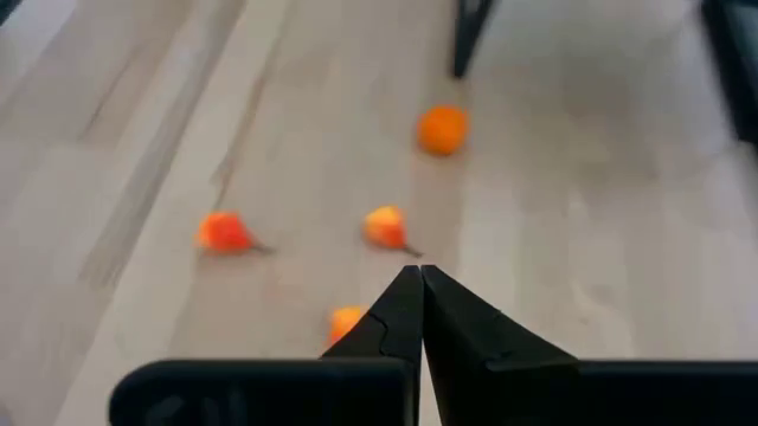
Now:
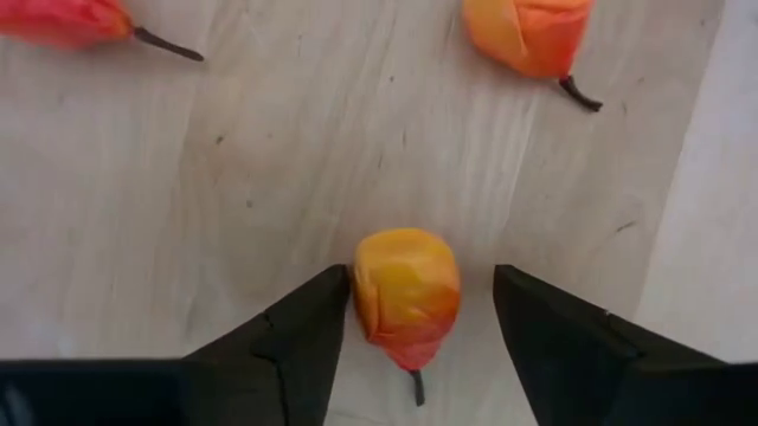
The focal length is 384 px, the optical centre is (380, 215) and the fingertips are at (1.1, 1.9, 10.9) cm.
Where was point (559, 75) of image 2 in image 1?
[402, 245]
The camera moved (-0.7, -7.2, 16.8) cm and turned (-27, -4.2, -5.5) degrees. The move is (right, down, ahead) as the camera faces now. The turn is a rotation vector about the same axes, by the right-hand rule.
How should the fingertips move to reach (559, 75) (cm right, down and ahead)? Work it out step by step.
Match in image 1: (402, 245)
Lens distortion: small
With the camera's turn undone = (402, 245) rotated by (27, 4.2, 5.5) degrees = (440, 59)
Disparity in x = 440 - 559 = -119 px
Pixels from centre = 440 - 380 = 60 px
Depth = (focal length · move right - pixels from centre · move ahead) / disparity = (384 · (-0.7) - 60 · 16.8) / (-119) = (-268.8 - 1008) / (-119) = -1276.8 / (-119) = 10.7 cm
Right of the camera = (x - centre x) · depth / focal length = (559 - 380) · 10.7 / 384 = 5.0 cm
Down from the camera = (y - centre y) · depth / focal length = (75 - 215) · 10.7 / 384 = -3.9 cm
Offset = (right, down, depth) - fingertips = (5.0, -3.9, 10.7) - (1.1, 1.9, 10.9) = (3.9, -5.8, -0.2) cm
Is that point where the fingertips would close? no
